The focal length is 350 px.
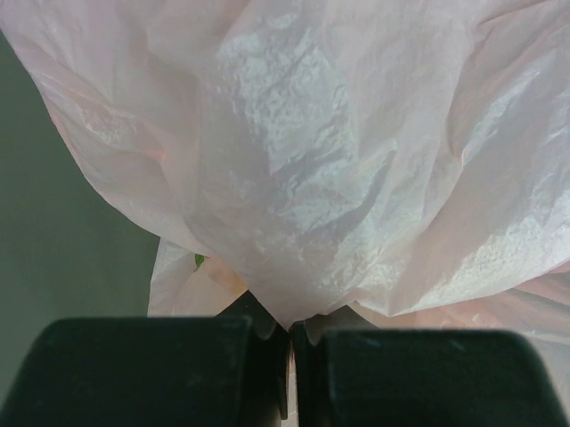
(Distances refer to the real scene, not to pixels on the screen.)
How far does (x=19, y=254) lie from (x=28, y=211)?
0.025m

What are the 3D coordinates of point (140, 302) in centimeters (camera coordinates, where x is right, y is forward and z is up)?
(-9.2, 21.0, -5.9)

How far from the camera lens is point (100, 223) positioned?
191mm

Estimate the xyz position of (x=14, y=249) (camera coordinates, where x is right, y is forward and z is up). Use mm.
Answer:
(-145, 178, -22)

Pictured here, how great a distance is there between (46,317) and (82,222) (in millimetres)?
59

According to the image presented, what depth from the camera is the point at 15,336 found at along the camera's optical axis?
18.7cm

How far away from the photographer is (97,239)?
0.193m

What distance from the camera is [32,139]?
0.172 metres

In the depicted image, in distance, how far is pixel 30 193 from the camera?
17.5 cm

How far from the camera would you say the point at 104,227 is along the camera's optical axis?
0.632ft

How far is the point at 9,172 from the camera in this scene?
0.559 ft

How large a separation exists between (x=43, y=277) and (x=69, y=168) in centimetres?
6.3

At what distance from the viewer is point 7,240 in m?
0.176

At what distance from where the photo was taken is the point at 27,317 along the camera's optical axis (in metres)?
0.187

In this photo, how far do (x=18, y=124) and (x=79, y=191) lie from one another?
1.65 inches

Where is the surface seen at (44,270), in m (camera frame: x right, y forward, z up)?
(-0.135, 0.185, -0.035)
